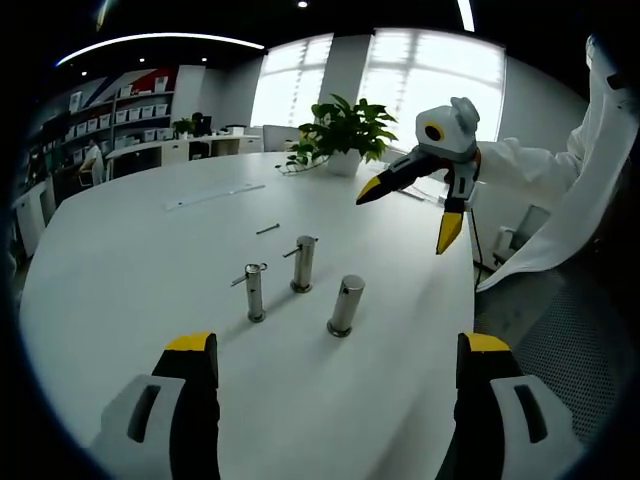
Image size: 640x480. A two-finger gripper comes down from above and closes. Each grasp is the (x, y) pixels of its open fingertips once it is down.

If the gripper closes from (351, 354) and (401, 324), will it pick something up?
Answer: No

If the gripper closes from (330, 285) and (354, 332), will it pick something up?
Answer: Yes

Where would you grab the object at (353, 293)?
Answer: [[324, 299], [367, 312]]

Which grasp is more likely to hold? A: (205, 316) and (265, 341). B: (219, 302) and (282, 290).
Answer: B

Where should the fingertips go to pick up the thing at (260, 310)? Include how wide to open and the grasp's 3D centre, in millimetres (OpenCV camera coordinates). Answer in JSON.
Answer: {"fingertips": [[224, 293], [281, 292]], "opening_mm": 54, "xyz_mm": [-74, 46, 181]}

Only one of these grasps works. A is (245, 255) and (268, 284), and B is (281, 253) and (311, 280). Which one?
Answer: B

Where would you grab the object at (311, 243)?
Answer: [[276, 261], [328, 271]]

